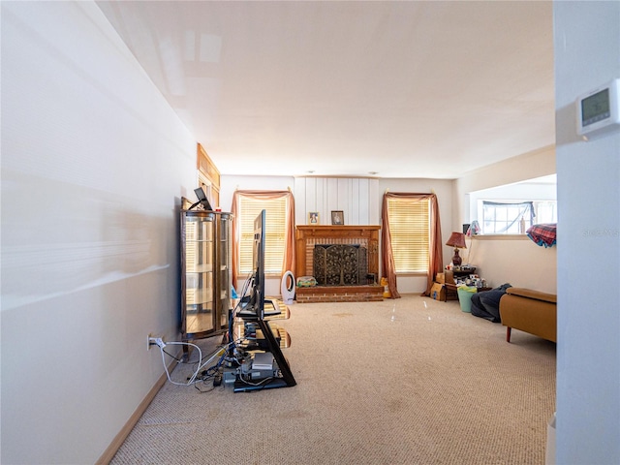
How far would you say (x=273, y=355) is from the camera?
2506 millimetres

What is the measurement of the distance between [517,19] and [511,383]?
2.52 metres

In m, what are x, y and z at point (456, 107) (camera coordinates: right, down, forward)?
(1.31, -1.12, 2.77)

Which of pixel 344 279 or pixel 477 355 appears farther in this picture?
pixel 344 279

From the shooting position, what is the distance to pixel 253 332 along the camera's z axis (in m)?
2.88

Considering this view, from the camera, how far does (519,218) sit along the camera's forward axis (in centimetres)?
558

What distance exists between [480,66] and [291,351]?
2.89 metres

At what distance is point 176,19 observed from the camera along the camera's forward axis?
5.40 feet

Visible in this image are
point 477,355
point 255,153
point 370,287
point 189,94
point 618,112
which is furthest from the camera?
point 370,287

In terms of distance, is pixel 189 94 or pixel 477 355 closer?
pixel 189 94

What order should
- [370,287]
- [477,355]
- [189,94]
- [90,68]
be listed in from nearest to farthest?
[90,68], [189,94], [477,355], [370,287]

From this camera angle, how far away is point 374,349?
324 cm

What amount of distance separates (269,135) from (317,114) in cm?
80

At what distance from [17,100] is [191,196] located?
2497mm

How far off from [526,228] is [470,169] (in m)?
1.45

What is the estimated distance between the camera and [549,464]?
1012 millimetres

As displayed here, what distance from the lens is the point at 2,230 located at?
100 centimetres

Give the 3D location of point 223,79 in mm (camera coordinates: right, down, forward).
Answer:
(-637, -1121, 2287)

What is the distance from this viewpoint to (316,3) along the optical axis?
1541 millimetres

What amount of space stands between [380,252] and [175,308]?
4.27m

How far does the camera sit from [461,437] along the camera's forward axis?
1805 mm

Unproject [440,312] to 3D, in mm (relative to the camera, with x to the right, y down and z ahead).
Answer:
(2045, 1254, 4887)

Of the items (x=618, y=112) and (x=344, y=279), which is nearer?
(x=618, y=112)
